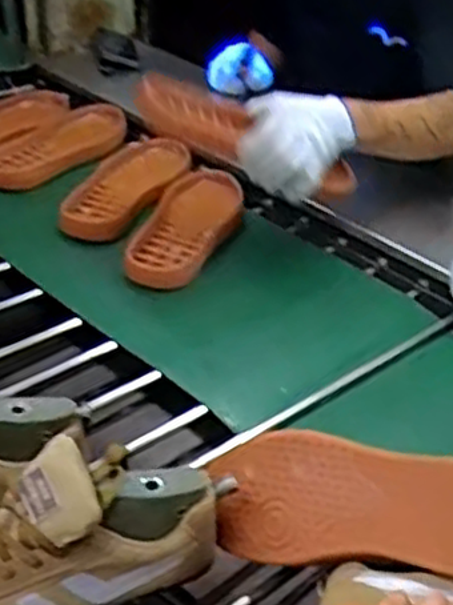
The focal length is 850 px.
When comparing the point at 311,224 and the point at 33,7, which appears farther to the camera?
the point at 33,7

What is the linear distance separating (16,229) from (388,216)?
1.752ft

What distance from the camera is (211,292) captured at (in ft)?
3.601

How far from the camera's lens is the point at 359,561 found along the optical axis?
637mm

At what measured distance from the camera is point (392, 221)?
1.298 m

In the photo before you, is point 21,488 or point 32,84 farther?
point 32,84

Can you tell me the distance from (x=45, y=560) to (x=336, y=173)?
660 mm

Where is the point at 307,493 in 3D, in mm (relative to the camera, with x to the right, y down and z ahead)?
(65, 156, 677)

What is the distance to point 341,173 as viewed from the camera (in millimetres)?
1111

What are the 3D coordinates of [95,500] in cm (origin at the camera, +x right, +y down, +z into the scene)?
(-9.4, 14.2, 60.3)

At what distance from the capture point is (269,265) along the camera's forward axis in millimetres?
1136

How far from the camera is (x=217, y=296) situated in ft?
3.601

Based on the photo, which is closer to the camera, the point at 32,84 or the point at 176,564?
the point at 176,564

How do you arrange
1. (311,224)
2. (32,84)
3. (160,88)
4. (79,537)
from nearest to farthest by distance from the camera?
1. (79,537)
2. (160,88)
3. (311,224)
4. (32,84)

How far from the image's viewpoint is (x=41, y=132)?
140.5cm

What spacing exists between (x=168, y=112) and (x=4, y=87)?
0.611 m

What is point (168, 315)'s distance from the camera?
1.081m

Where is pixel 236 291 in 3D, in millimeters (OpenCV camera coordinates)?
(14, -12, 1107)

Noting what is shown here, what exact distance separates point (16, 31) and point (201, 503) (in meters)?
1.206

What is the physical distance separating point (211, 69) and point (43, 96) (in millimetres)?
301

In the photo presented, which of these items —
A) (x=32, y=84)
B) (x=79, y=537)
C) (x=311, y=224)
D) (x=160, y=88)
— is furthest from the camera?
(x=32, y=84)

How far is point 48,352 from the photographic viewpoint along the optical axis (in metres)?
1.019

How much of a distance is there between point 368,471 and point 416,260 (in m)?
0.535
